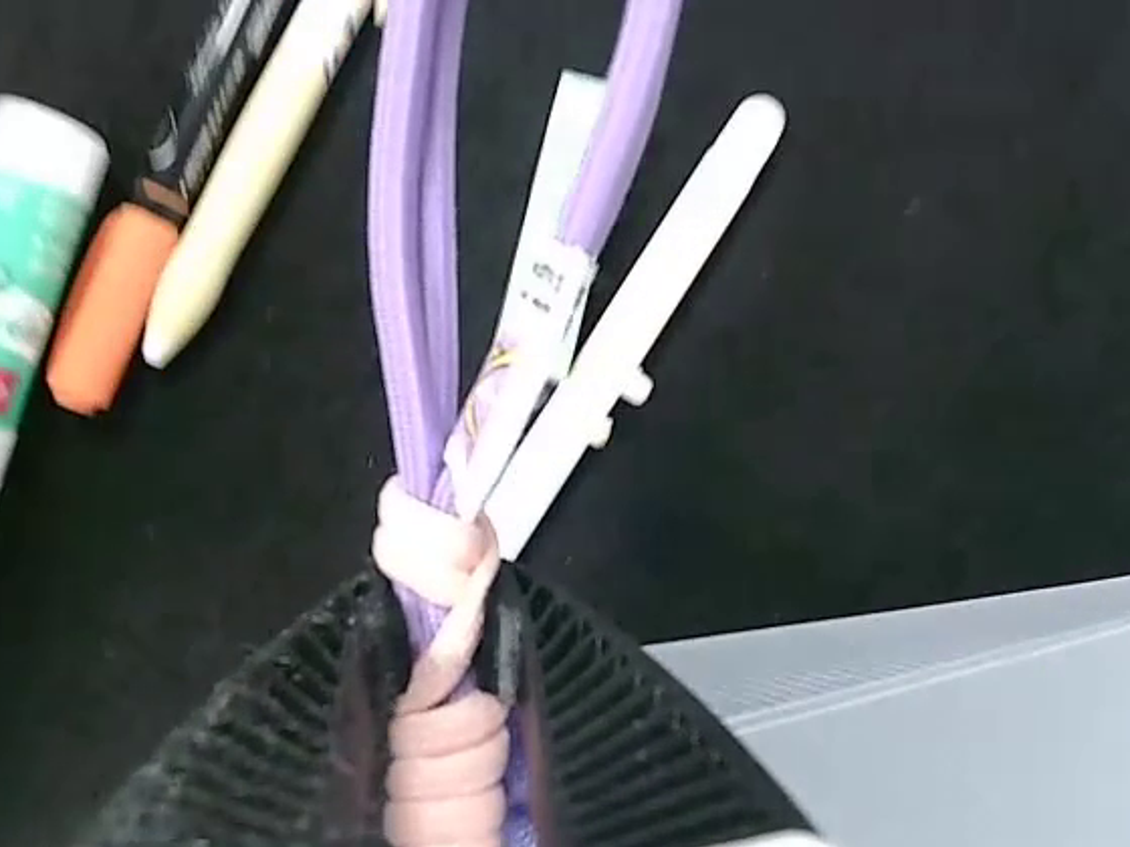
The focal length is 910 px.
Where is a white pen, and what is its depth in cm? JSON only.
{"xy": [281, 109], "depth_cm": 18.7}
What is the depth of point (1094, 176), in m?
0.21
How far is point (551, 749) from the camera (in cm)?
10.0
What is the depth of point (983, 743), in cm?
20.6
